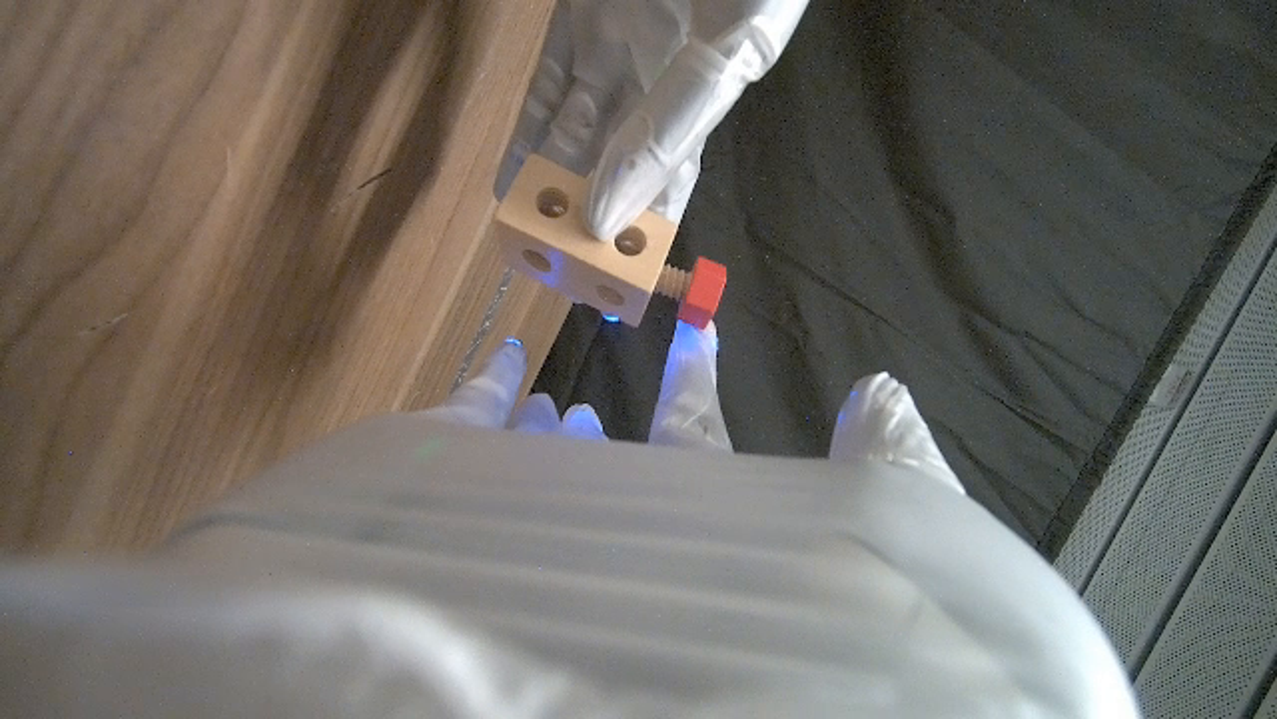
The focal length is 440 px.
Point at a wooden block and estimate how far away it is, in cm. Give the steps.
Location: (605, 272)
Opposite edges: (504, 201), (655, 278)
Span in pixels = sqrt((655 - 504)**2 + (278 - 201)**2) = 169 px
Physical span ~ 6.0 cm
Depth = focal length * physical span / span in pixels = 440 * 6.0 / 169 = 15.6 cm
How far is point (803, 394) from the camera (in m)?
0.684
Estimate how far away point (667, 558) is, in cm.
6.2
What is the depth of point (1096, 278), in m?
0.667
